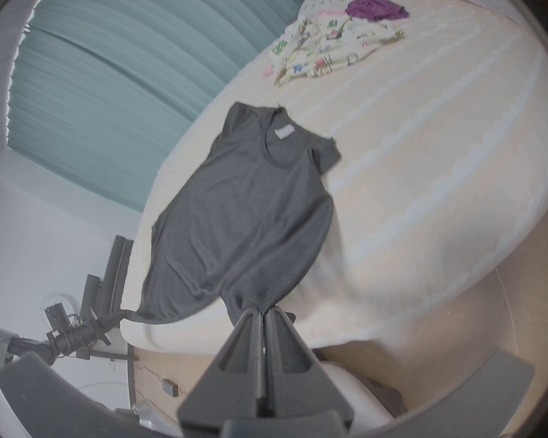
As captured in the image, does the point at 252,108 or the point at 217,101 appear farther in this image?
the point at 217,101

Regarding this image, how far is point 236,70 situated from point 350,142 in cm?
163.3

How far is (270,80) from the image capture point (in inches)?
17.87

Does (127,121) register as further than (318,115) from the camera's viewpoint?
Yes

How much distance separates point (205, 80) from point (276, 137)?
1.533 meters

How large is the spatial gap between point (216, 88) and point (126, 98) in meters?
0.881

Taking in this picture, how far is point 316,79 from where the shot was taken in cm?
29.0

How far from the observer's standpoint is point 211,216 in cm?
32.0

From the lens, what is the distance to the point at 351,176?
175 mm

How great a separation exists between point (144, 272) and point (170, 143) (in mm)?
1602

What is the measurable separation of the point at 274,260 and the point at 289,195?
78mm

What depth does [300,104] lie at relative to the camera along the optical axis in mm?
287

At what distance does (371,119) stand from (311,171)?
0.109 metres

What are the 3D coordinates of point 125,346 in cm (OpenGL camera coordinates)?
(-184.3, -162.4, -130.0)

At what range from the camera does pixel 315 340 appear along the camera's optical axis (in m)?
0.146

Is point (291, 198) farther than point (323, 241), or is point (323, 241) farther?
point (291, 198)

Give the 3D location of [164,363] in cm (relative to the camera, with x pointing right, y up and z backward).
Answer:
(-86.5, -118.2, -91.7)

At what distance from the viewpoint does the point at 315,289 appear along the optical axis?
0.154 m

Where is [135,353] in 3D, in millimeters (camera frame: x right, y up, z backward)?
(-1670, -1678, -1295)

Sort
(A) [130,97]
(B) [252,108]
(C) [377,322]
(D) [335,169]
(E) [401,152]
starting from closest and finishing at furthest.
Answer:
1. (C) [377,322]
2. (E) [401,152]
3. (D) [335,169]
4. (B) [252,108]
5. (A) [130,97]

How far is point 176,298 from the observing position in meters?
0.286

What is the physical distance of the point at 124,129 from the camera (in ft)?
3.983

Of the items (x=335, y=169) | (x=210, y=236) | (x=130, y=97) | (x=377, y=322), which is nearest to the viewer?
(x=377, y=322)
